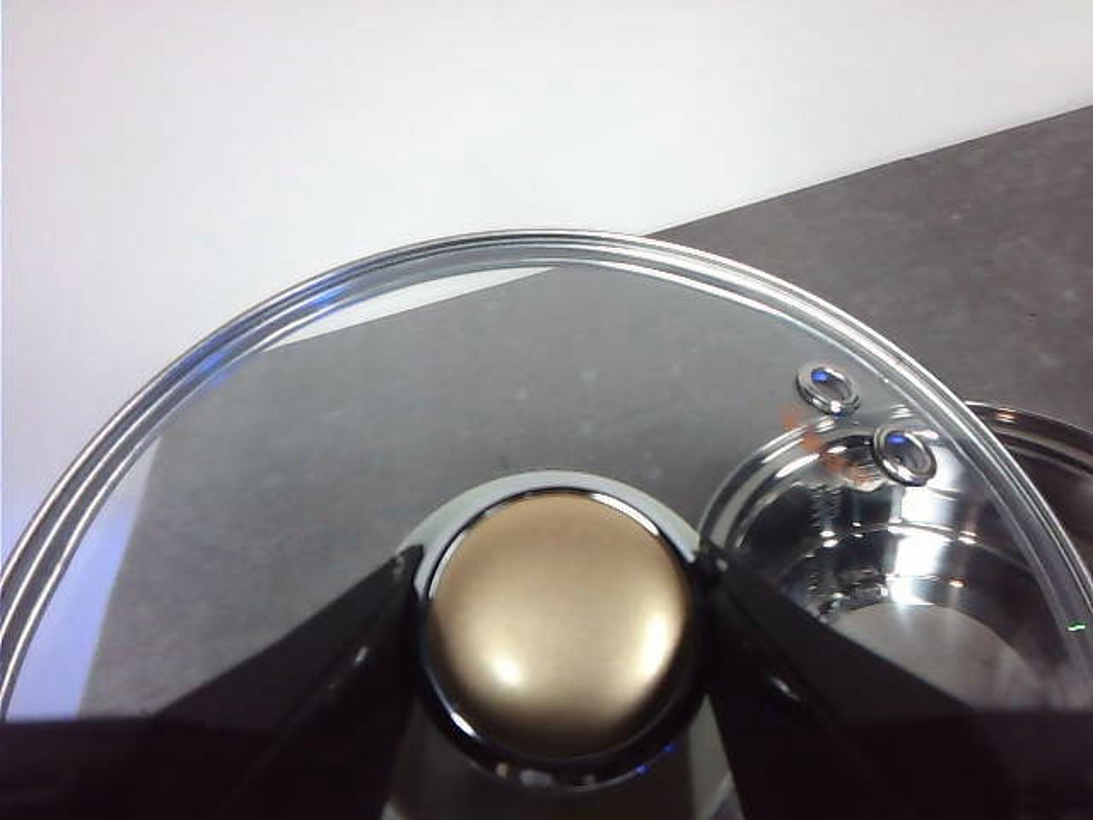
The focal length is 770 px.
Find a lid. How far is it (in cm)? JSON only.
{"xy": [332, 434], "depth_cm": 74.6}
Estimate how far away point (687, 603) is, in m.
0.109
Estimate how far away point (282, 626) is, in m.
0.589
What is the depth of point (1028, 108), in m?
0.835
